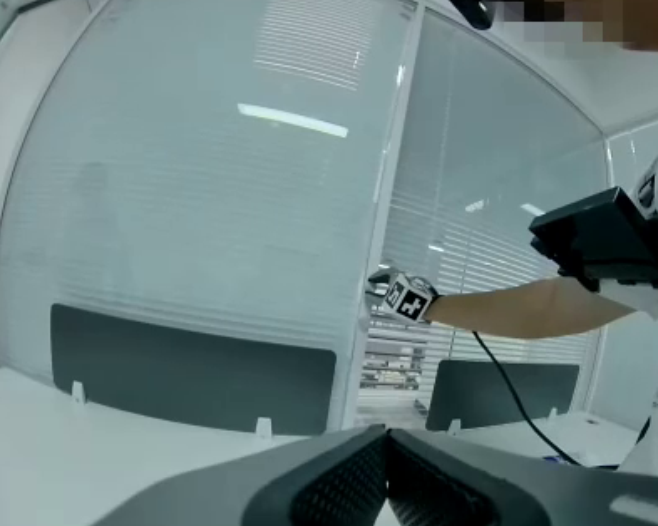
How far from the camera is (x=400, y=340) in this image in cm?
67.2

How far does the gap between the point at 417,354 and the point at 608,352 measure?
1.07 m

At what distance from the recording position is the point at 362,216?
0.71 meters

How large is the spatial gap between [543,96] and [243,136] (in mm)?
1314

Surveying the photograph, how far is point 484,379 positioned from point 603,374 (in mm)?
828

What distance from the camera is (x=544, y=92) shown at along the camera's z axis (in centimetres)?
86.6

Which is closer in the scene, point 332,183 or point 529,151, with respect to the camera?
point 332,183

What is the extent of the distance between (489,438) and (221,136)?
3.874 feet

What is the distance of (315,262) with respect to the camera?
0.68m

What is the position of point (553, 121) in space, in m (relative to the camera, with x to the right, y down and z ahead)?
(0.994, -0.732, 0.852)

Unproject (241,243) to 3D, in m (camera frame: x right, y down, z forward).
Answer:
(-0.223, -0.052, 0.660)

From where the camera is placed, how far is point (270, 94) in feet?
2.33

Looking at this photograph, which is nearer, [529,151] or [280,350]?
[280,350]

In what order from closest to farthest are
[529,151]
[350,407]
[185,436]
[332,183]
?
[185,436], [350,407], [332,183], [529,151]

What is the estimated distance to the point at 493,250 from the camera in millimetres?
742

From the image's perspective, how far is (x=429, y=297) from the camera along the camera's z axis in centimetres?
47.4

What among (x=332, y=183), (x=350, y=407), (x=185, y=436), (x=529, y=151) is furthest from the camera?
(x=529, y=151)

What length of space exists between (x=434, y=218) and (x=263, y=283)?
20.73 inches

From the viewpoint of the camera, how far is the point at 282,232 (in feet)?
2.22

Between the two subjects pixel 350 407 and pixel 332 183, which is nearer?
pixel 350 407

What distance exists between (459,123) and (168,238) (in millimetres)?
965

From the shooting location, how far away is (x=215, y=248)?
0.65 metres

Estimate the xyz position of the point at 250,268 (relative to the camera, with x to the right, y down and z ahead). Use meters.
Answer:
(-0.201, 0.012, 0.657)
